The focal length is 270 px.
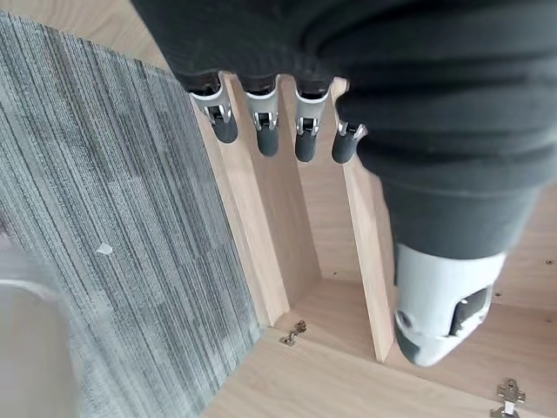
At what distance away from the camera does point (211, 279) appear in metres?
0.804

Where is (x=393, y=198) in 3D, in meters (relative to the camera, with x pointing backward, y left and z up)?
(-0.060, -0.024, 0.006)

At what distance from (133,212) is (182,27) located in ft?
2.214

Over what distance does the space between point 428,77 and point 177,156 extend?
77.3 centimetres

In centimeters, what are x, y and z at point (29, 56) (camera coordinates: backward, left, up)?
(-50.3, 49.1, 32.4)

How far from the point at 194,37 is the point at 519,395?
2.411 feet

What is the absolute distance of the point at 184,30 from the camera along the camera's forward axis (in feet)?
0.207

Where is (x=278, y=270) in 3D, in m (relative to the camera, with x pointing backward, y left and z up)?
(-0.924, 0.025, -0.156)

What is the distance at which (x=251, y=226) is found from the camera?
0.846 meters

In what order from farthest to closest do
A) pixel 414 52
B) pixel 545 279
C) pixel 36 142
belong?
pixel 545 279, pixel 36 142, pixel 414 52

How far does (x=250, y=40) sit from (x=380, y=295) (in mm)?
633

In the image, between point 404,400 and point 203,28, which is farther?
point 404,400

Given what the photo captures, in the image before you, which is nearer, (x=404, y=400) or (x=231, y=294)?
(x=404, y=400)

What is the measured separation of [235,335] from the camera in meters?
0.862

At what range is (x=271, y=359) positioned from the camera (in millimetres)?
811

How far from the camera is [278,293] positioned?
925mm

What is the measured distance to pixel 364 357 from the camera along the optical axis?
70.3cm

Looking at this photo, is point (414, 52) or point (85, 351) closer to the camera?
point (414, 52)

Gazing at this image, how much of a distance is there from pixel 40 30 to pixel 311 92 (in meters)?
0.696

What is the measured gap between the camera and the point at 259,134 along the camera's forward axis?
179mm

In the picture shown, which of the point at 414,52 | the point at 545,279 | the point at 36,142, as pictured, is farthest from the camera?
the point at 545,279

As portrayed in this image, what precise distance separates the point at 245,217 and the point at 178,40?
2.523 ft

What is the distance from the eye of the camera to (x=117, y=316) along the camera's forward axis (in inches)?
24.05
